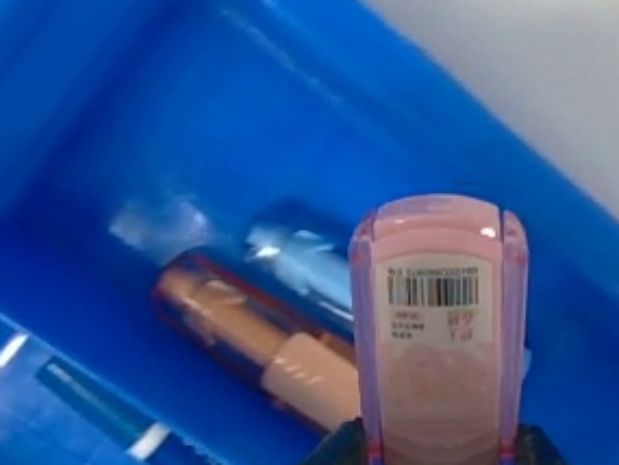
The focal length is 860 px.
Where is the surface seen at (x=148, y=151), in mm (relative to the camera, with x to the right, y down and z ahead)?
(-41, -21, 241)

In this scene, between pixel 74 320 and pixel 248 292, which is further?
pixel 248 292

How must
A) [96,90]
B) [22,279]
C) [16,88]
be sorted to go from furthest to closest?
1. [96,90]
2. [22,279]
3. [16,88]

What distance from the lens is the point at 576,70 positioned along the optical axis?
240mm

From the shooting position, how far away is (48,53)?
0.626ft

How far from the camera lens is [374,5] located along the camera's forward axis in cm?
23.9

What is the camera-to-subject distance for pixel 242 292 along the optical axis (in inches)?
9.28

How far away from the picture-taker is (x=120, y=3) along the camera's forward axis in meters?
0.209

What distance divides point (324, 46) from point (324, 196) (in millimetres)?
86

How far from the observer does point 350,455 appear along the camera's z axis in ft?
0.408

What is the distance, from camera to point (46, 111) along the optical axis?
0.706 feet

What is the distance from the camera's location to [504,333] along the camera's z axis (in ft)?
0.416

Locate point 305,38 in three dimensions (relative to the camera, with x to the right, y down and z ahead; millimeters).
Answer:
(0, -34, 158)

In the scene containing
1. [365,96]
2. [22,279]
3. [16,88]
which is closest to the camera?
[365,96]

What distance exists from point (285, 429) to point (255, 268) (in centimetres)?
4.5

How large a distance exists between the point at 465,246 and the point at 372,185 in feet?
0.386

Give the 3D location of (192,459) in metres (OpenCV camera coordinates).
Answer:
(-0.032, 0.062, 0.236)

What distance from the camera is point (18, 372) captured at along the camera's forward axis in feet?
0.805

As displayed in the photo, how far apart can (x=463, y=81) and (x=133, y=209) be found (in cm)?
9.6

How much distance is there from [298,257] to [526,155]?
0.094 m

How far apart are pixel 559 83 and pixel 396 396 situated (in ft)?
0.460

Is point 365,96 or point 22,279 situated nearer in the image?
point 365,96

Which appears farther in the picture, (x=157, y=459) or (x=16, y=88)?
(x=157, y=459)
